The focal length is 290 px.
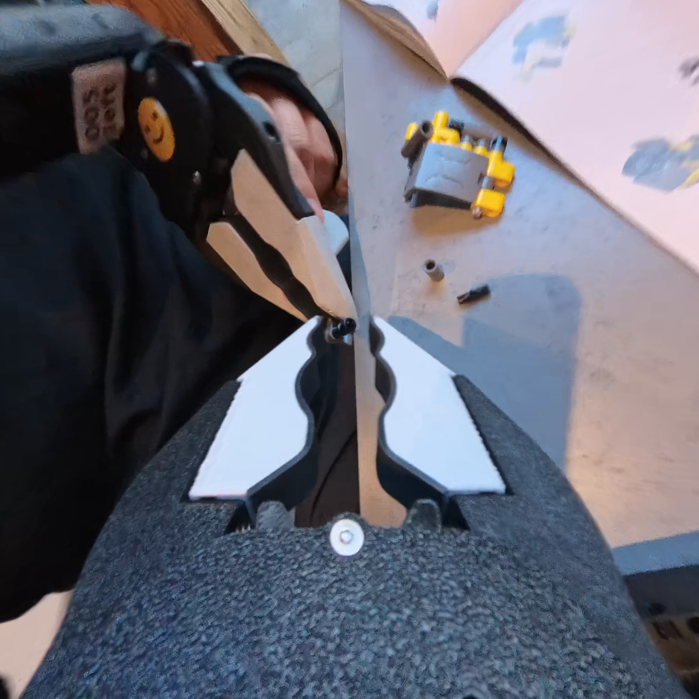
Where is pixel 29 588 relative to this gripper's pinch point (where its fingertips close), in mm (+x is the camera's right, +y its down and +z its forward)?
(-198, 162, 29)

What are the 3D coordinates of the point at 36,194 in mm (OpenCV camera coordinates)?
(-197, -97, 184)

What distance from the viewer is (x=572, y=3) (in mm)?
138

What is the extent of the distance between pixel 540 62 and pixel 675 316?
0.134 m

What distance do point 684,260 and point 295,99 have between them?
20.7cm

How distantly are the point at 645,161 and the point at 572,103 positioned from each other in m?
0.043

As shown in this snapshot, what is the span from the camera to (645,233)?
0.125 metres

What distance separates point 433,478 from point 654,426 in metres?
0.114

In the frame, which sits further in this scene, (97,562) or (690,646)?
(690,646)

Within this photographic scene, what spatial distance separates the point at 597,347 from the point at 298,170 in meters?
0.166

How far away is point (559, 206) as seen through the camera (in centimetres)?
14.2

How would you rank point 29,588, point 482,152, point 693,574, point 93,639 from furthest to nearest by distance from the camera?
1. point 29,588
2. point 482,152
3. point 693,574
4. point 93,639

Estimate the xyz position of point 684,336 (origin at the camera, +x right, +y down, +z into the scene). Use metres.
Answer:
(0.132, -0.005, 0.115)

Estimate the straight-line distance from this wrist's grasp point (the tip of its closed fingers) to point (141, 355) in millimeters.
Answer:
155

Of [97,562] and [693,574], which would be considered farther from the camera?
[693,574]

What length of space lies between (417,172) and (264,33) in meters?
0.917

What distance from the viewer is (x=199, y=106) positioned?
0.130 meters

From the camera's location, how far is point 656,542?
0.112 meters

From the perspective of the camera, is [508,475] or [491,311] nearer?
[508,475]

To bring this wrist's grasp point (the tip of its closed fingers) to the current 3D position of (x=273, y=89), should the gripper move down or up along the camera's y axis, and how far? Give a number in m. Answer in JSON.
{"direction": "up", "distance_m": 0.130}

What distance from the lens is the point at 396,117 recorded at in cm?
19.6

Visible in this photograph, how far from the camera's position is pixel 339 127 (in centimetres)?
109.6

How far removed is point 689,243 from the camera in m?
0.117

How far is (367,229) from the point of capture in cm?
19.6

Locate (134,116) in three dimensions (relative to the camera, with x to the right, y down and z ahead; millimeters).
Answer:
(-111, -121, 152)

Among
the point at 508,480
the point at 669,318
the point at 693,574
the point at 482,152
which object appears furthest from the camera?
the point at 482,152

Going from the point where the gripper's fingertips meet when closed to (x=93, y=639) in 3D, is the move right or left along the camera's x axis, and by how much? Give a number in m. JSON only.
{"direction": "left", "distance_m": 0.037}
